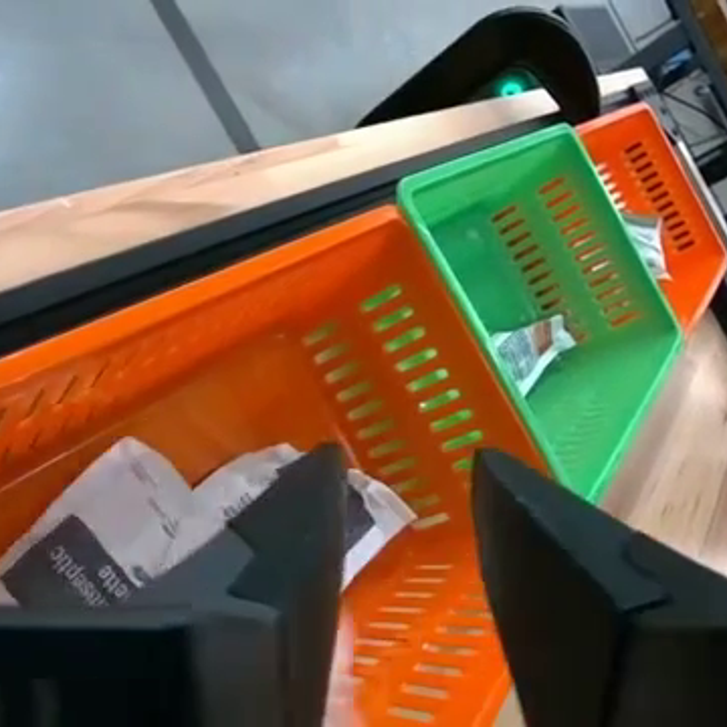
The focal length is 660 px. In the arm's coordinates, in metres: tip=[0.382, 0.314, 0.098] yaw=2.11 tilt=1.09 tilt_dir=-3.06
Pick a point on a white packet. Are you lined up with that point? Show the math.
White packet: pixel (526, 346)
Spot straight below the gripper: (197, 578)
Offset right in the picture ≈ 0.138 m
Offset up in the picture ≈ 0.124 m
Picture right, in the arm's axes = (cos(yaw), sin(yaw)) = (cos(2.11), sin(2.11)) = (-0.513, 0.858)
Picture up, in the arm's axes = (-sin(yaw), cos(yaw)) = (-0.858, -0.513)
Move = offset right * picture right + offset up * picture up = 0.138 * (-0.513, 0.858) + 0.124 * (-0.858, -0.513) = (-0.177, 0.055) m
Target = tip + move = (0.382, 0.314) + (-0.177, 0.055) = (0.205, 0.369) m
Length of the move = sqrt((-0.177)^2 + 0.055^2) = 0.185 m
Lined up (within 0.02 m)? 0.185 >= 0.02, so no
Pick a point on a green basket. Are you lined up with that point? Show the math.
Green basket: pixel (511, 215)
Spot straight below the gripper: (197, 578)
Offset right in the picture ≈ 0.126 m
Offset up in the picture ≈ 0.187 m
Picture right, in the arm's axes = (cos(yaw), sin(yaw)) = (cos(2.11), sin(2.11)) = (-0.513, 0.858)
Picture up, in the arm's axes = (-sin(yaw), cos(yaw)) = (-0.858, -0.513)
Move = offset right * picture right + offset up * picture up = 0.126 * (-0.513, 0.858) + 0.187 * (-0.858, -0.513) = (-0.225, 0.012) m
Target = tip + move = (0.382, 0.314) + (-0.225, 0.012) = (0.157, 0.326) m
Length of the move = sqrt((-0.225)^2 + 0.012^2) = 0.225 m
Lined up (within 0.02 m)? 0.225 >= 0.02, so no
